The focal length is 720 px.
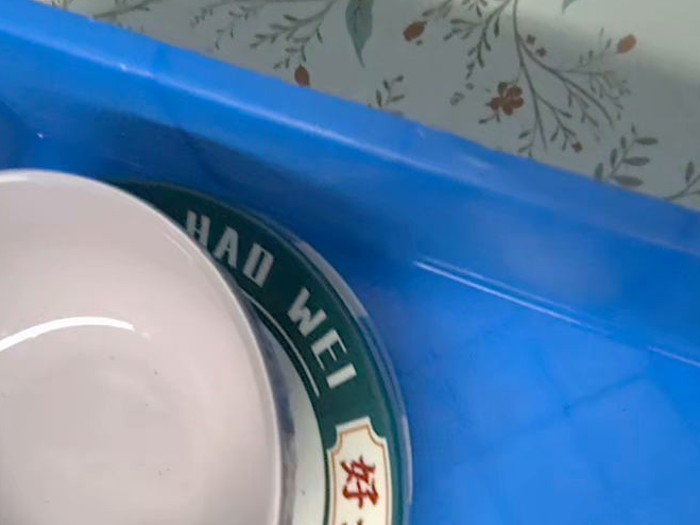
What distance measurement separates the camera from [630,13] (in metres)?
0.299

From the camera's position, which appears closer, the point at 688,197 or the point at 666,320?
the point at 666,320

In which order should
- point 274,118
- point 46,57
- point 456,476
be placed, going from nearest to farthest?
point 274,118 < point 46,57 < point 456,476

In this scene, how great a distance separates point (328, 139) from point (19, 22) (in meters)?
0.099

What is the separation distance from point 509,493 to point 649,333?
73mm

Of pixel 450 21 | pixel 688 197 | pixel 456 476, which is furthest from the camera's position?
pixel 450 21

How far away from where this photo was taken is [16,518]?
0.228 metres

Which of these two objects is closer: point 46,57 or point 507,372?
point 46,57

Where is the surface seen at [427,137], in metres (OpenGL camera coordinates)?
(0.019, 0.030, -0.191)

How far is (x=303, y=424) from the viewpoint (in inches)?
9.32

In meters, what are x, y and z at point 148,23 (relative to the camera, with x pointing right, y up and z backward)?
(-0.091, 0.098, -0.319)

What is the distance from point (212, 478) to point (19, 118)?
162 millimetres

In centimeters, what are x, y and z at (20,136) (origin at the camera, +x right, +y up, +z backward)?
(-13.8, 4.9, -29.5)

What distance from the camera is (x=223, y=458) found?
0.222m

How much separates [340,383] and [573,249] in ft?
0.265

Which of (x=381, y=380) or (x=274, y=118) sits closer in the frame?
(x=274, y=118)

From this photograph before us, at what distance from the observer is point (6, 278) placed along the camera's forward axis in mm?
220

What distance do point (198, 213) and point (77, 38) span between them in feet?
0.206

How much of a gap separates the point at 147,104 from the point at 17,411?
0.343 feet

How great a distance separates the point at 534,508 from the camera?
25.6 cm

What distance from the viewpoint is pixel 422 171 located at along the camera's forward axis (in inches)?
7.60

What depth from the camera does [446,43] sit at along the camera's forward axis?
0.304 m

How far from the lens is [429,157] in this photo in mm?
190
